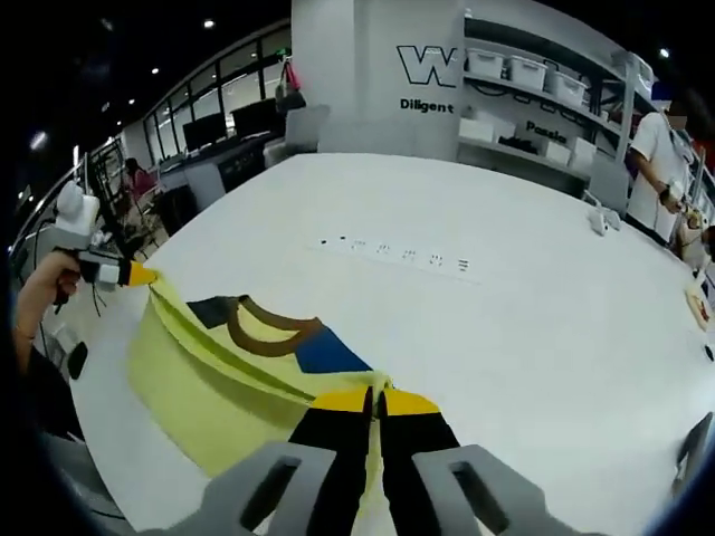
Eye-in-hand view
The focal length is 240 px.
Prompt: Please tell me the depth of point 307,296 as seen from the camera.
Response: 30.4 cm.

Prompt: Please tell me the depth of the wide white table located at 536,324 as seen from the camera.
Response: 25.2 cm.

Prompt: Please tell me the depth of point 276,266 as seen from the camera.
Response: 35.2 cm.

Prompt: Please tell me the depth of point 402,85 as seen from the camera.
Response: 174.7 cm.

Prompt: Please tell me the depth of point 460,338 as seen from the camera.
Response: 24.8 cm.

